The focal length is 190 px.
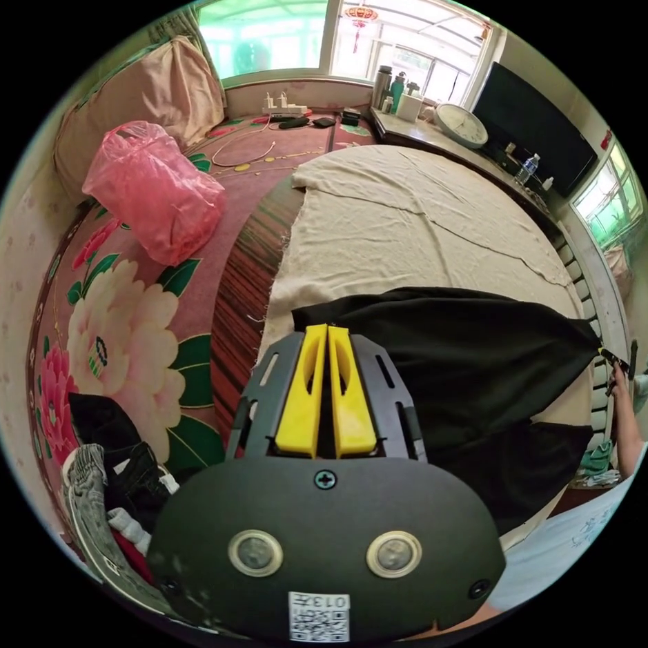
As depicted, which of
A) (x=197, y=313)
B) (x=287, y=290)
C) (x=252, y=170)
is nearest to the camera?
(x=287, y=290)

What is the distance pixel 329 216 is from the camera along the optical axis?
36.0 cm

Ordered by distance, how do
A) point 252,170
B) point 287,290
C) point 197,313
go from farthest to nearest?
point 252,170
point 197,313
point 287,290

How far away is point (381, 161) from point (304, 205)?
36.8 cm

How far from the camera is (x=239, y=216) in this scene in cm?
48.1

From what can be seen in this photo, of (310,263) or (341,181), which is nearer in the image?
(310,263)

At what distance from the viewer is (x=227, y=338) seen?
269 mm

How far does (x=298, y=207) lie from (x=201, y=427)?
1.604 feet

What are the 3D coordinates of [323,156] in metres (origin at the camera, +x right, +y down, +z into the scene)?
(-0.004, -0.506, 0.459)

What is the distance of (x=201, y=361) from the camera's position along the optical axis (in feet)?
1.14

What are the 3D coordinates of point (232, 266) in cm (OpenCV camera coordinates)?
(-15.9, -10.2, 31.0)

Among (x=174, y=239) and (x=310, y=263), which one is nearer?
(x=310, y=263)

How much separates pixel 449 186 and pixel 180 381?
3.109ft

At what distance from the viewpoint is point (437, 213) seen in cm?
40.5

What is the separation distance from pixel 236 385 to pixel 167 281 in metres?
0.39

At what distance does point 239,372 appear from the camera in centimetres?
25.3

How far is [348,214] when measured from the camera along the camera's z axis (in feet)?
1.20

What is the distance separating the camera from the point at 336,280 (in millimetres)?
310

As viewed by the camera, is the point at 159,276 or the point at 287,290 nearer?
the point at 287,290

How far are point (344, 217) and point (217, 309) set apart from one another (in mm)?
299

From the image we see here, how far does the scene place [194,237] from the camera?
1.406ft

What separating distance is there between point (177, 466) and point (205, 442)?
10.8cm

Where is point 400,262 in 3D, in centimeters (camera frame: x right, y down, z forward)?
(14.2, -11.5, 33.5)
